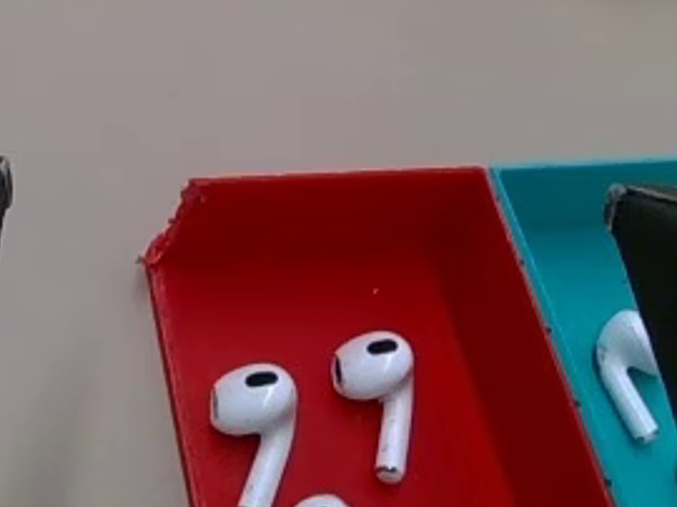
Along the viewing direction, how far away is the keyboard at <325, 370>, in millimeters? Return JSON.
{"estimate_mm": null}
